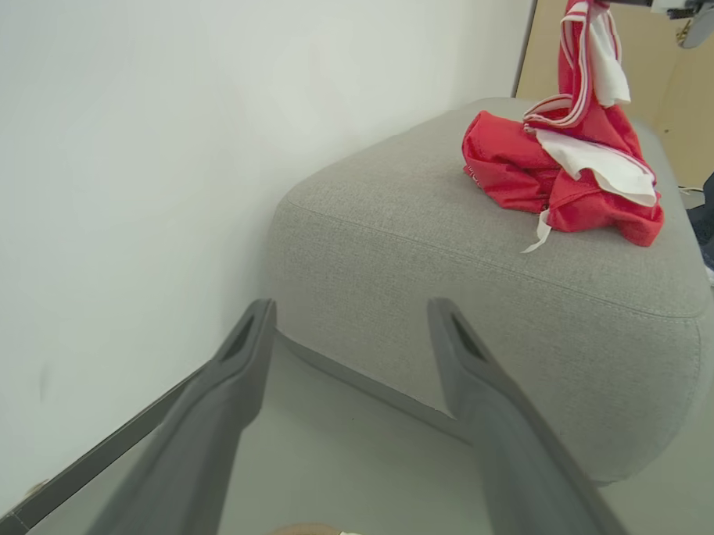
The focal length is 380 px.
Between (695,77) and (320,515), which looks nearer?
(320,515)

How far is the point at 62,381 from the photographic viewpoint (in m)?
0.440

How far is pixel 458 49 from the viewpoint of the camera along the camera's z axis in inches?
40.14

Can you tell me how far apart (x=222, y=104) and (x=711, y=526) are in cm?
85.8

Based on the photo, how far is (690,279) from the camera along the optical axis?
37.1 centimetres

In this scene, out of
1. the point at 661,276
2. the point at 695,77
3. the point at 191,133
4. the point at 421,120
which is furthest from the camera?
the point at 695,77

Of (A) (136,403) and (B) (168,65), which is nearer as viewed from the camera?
(B) (168,65)

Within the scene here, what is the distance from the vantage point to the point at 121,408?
1.724ft

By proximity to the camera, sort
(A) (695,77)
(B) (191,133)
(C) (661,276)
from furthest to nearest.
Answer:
(A) (695,77)
(B) (191,133)
(C) (661,276)

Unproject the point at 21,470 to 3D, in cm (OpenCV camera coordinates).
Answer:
(-38.9, 23.7, 43.2)

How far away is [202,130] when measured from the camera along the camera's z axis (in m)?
0.475

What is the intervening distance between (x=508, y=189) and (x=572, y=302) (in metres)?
0.146

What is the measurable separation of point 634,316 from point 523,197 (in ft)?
0.534

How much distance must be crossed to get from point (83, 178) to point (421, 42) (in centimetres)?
74.9

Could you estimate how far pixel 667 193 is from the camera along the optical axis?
0.548 meters

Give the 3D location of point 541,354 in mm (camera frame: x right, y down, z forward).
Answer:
(185, 87, 385)

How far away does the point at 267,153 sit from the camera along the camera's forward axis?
1.909ft

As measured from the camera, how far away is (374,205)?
0.476 m

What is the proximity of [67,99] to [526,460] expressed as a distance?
17.80 inches

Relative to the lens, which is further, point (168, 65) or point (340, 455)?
point (340, 455)

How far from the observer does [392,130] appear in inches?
34.47

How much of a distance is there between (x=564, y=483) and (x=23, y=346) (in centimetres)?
50.5

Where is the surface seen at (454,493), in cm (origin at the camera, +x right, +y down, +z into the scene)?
(13.2, 30.6, 52.0)
